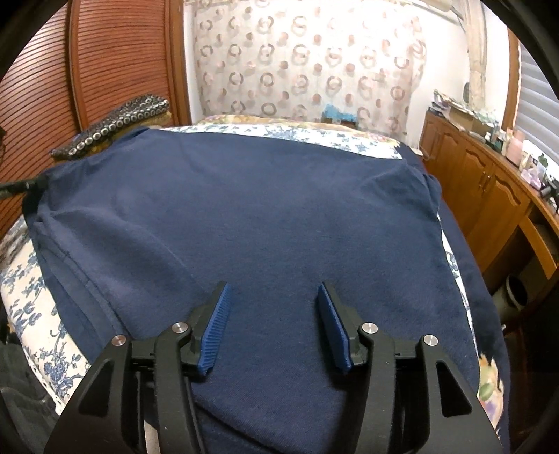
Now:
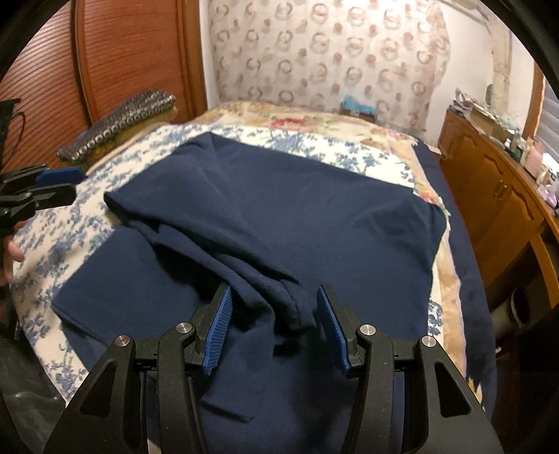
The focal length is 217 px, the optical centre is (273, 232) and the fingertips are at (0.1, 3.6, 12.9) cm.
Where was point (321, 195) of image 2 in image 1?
[324, 170]
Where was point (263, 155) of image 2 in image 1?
[264, 142]
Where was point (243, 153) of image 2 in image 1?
[243, 143]
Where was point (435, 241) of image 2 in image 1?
[435, 203]
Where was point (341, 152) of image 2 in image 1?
[334, 141]
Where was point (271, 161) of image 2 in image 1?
[272, 147]
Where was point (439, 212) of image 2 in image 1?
[434, 180]
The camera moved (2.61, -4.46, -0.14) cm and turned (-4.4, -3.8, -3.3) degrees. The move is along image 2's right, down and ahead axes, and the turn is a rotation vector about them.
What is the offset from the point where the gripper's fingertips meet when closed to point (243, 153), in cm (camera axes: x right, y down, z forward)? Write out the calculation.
In image 1: (243, 143)
Lens distortion: too large to triangulate
Estimated depth ≈ 29.1 cm
Right of the camera ≈ -4.3 cm
Down from the camera ≈ -11.2 cm
Offset = (right, down, depth) − fingertips = (-4.3, -11.2, 29.1) − (0.1, 3.6, 12.9) = (-4.4, -14.8, 16.2) cm
If I closed now, would that point be between the fingertips? no
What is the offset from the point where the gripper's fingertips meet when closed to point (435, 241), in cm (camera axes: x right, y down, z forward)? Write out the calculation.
In image 1: (435, 203)
Lens distortion: too large to triangulate
Estimated depth ≈ 15.9 cm
Right of the camera ≈ 14.9 cm
Down from the camera ≈ 0.9 cm
Offset = (right, down, depth) − fingertips = (14.9, 0.9, 15.9) − (0.1, 3.6, 12.9) = (14.8, -2.7, 3.0) cm
If I closed now, would that point be between the fingertips? no
